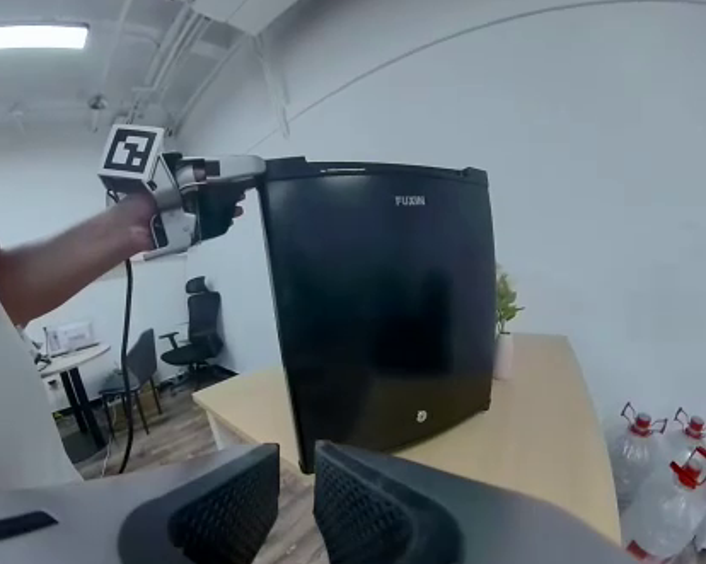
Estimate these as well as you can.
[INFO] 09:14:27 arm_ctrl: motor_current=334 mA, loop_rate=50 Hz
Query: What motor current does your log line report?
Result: 334 mA
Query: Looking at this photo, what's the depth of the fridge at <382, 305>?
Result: 36.7 cm
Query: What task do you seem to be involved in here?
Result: Opening or handling a mini fridge
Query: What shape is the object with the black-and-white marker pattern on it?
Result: A cube
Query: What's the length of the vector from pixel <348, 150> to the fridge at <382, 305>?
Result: 128.5 cm
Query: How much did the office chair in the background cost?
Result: I can't tell the chair's price from a photo.
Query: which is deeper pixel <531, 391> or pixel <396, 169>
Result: pixel <531, 391>
